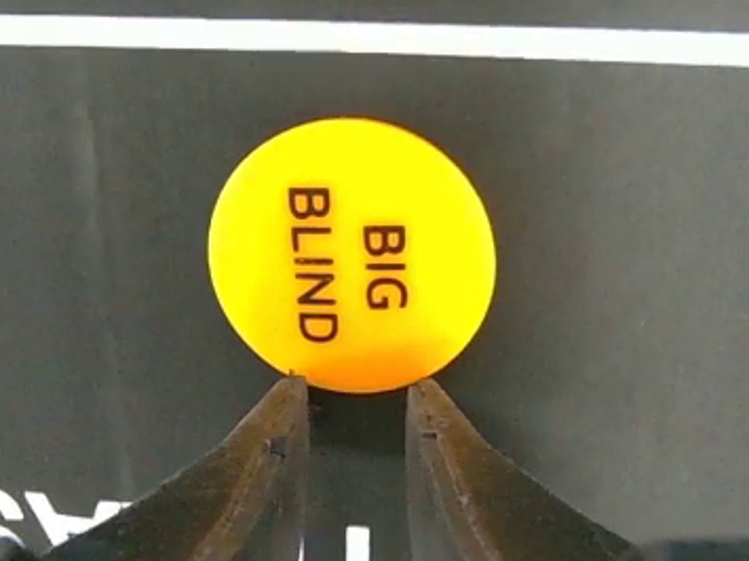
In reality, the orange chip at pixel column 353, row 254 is 1.9 inches wide.
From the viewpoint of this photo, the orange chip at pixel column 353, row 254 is 5.5 inches away.
